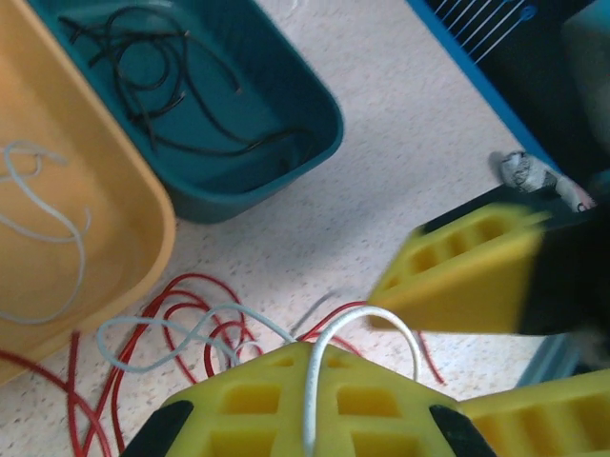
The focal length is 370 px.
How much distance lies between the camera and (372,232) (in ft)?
1.150

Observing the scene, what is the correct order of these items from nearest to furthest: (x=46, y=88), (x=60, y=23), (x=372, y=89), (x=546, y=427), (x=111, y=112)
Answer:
(x=546, y=427) < (x=111, y=112) < (x=46, y=88) < (x=60, y=23) < (x=372, y=89)

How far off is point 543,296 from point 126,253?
234 mm

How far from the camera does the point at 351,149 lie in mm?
385

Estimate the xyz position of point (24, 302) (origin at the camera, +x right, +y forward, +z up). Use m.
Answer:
(-0.162, 0.212, -0.043)

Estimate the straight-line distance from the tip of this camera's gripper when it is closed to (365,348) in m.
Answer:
0.218

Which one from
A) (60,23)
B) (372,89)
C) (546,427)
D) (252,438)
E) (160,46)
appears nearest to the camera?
(252,438)

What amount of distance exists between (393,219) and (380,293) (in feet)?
0.814

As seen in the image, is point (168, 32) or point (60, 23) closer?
point (60, 23)

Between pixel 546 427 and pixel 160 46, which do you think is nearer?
pixel 546 427

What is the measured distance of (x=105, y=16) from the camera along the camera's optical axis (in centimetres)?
31.5

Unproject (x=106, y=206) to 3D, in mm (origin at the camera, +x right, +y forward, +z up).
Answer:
(-136, 252, 15)

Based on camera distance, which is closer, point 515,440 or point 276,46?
point 515,440

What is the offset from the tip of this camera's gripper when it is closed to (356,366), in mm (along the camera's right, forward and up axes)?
(10, -16, 5)

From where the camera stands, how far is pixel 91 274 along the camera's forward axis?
0.764 feet

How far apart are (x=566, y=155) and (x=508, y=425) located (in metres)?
0.616

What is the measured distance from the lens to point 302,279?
0.299 meters

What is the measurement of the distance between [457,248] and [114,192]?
0.215m

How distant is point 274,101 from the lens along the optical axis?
0.344 m

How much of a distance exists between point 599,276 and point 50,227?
0.925ft

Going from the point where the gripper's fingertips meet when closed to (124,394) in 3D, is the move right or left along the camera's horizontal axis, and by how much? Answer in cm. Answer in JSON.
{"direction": "left", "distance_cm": 10.8}

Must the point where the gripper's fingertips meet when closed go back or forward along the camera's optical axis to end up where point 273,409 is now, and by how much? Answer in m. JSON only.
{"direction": "back", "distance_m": 0.021}

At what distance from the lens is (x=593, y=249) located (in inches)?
4.50

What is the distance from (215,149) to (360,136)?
0.540 ft

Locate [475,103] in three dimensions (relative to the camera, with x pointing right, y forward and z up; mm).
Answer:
(248, 536, 182)

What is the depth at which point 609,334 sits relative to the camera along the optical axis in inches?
4.72

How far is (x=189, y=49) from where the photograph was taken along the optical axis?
343 mm
